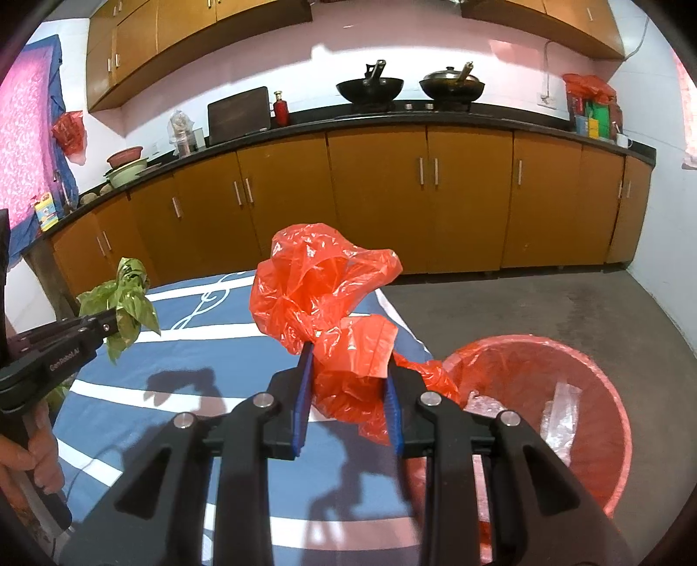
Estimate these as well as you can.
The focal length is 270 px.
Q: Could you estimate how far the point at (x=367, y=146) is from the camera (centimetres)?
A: 90.7 centimetres.
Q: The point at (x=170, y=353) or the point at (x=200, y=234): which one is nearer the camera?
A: The point at (x=170, y=353).
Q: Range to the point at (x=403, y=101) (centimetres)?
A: 120.5 centimetres.
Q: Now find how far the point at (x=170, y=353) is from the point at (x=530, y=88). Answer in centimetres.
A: 204.1 centimetres.
